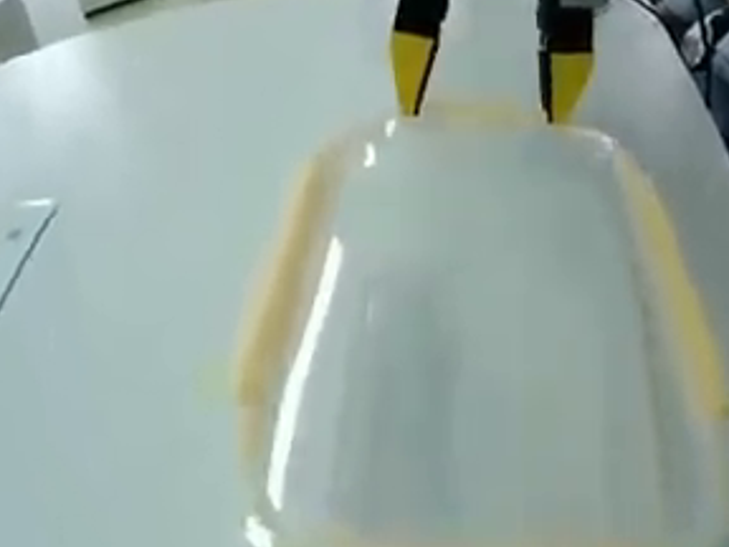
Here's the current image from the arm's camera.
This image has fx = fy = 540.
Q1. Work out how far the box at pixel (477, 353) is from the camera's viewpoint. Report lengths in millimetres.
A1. 228 mm

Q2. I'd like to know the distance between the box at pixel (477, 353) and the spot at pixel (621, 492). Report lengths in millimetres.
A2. 87 mm

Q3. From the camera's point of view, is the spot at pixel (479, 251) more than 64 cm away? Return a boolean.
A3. false

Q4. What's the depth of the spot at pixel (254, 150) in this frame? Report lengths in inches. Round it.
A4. 16 in

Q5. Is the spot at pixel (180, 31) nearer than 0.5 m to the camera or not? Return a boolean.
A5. false

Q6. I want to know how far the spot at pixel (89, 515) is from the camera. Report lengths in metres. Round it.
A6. 0.24 m

